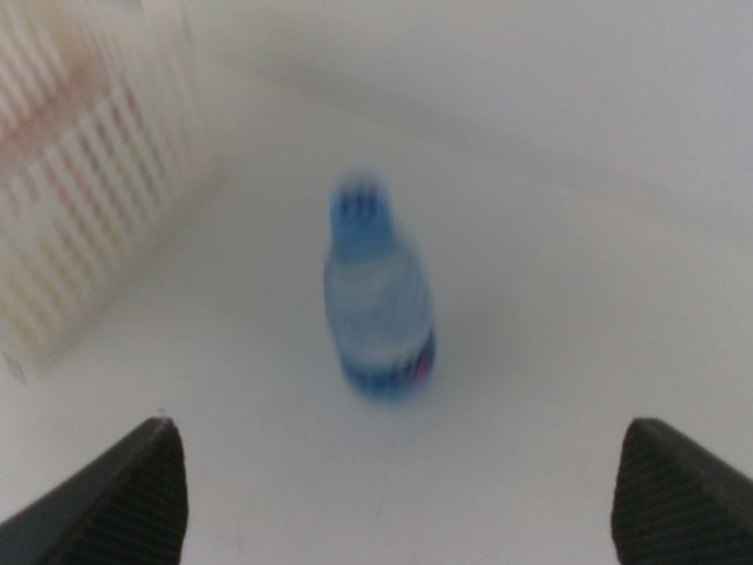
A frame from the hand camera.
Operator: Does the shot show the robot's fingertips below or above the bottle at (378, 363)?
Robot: below
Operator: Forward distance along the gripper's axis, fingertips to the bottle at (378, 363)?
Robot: 29 centimeters
